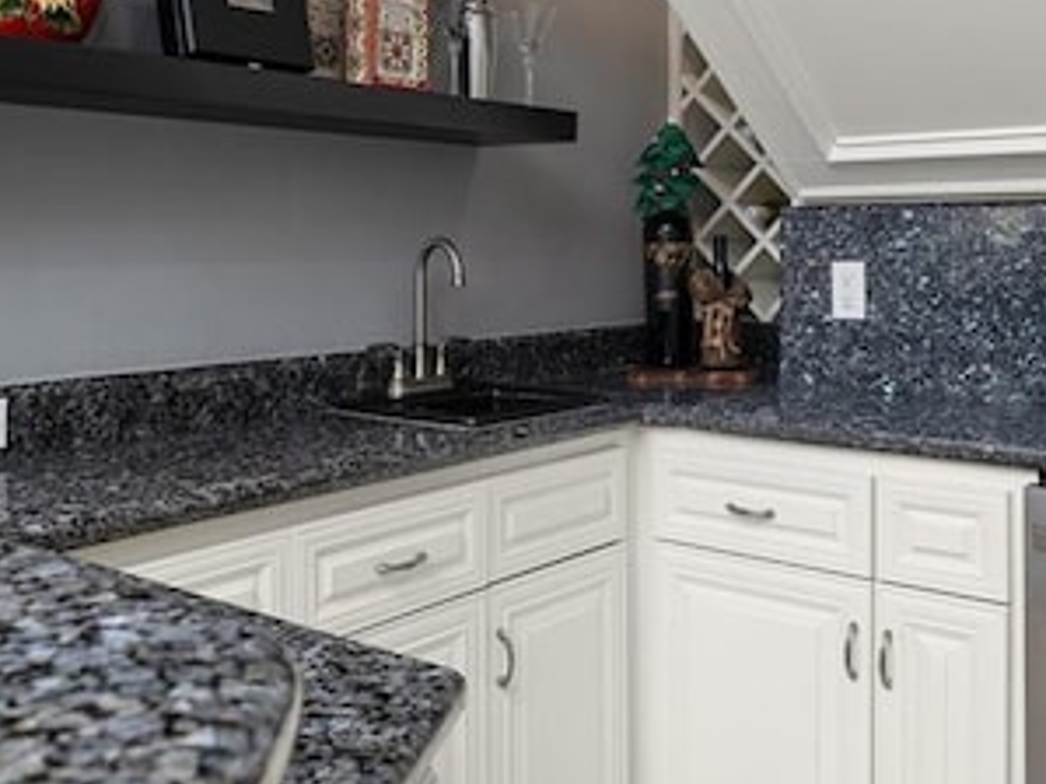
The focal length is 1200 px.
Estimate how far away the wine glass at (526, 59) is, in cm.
255.9
